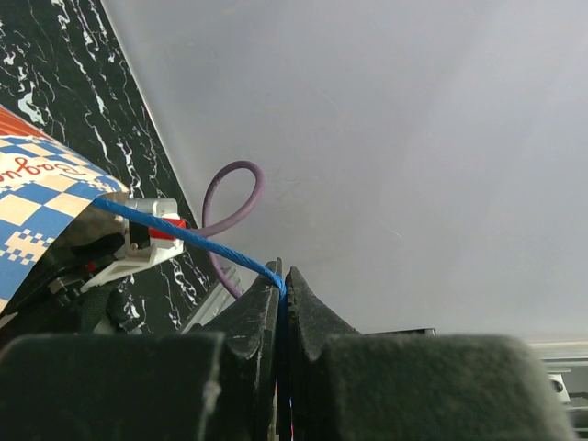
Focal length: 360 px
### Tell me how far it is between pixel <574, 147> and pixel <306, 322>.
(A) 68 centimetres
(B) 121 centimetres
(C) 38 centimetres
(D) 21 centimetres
A

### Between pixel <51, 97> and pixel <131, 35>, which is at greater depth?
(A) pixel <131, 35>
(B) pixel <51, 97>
A

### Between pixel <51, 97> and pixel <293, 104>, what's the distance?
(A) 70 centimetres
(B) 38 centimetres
B

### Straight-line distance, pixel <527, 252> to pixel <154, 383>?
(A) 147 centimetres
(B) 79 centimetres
B

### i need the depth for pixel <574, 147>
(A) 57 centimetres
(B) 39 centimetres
A

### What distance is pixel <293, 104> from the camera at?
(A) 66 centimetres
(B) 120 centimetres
A

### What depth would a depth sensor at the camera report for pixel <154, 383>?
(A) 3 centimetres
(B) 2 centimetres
A

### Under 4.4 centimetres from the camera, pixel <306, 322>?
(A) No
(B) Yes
A

